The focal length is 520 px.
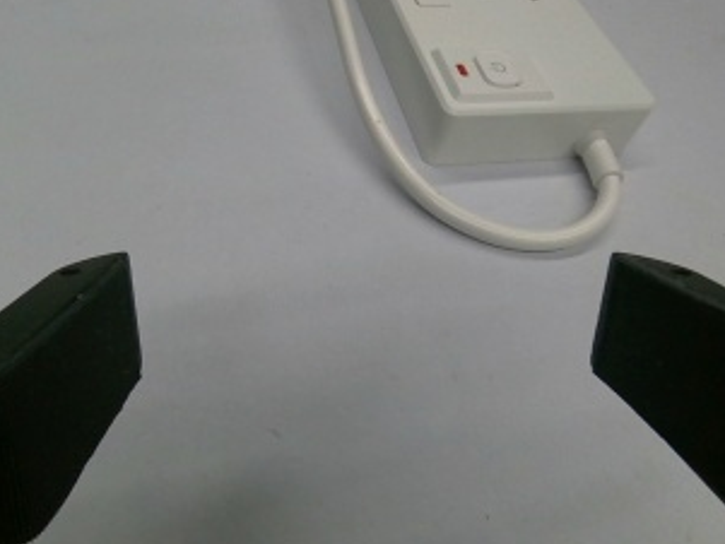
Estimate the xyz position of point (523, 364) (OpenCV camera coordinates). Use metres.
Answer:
(0.047, 0.027, 0.156)

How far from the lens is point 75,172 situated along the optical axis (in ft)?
0.544

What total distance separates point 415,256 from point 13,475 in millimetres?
129

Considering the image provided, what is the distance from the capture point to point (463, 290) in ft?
0.547

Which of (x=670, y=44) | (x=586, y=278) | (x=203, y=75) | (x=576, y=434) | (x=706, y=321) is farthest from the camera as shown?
(x=670, y=44)

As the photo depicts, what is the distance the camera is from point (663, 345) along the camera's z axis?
8.4 centimetres

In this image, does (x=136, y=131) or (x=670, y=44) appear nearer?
(x=136, y=131)

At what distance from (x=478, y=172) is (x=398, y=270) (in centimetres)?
5.7

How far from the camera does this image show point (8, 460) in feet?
0.193

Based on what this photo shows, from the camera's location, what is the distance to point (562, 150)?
0.668 ft

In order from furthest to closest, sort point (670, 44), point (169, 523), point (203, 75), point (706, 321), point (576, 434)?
point (670, 44), point (203, 75), point (576, 434), point (169, 523), point (706, 321)

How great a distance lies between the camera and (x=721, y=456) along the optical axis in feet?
0.249

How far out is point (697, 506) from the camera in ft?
0.468

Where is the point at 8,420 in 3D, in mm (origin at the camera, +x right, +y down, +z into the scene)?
(-42, 17, 59)

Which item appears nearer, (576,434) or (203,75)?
(576,434)

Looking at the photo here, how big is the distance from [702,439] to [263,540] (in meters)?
0.091

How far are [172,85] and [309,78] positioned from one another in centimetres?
5.4

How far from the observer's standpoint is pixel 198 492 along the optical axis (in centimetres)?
12.2

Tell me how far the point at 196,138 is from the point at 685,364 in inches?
6.31

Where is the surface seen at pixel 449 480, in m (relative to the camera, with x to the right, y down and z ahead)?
(0.022, 0.053, 0.134)

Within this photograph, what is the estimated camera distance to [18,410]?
0.061m

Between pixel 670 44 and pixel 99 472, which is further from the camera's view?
pixel 670 44

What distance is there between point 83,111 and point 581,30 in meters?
0.197
